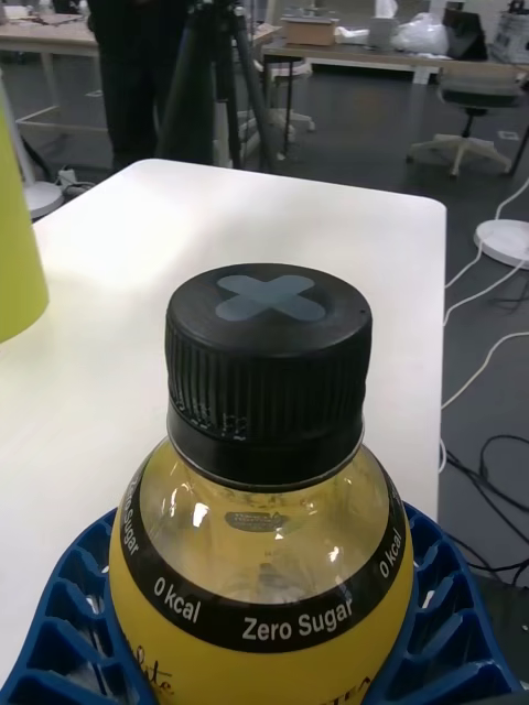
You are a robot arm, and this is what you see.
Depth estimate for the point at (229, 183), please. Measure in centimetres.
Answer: 79
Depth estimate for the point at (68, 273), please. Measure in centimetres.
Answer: 55
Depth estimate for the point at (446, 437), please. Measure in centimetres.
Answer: 128
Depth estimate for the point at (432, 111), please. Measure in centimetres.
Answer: 414
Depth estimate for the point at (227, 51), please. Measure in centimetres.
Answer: 125
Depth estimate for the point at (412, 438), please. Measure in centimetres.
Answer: 37
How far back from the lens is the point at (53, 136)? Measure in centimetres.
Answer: 333
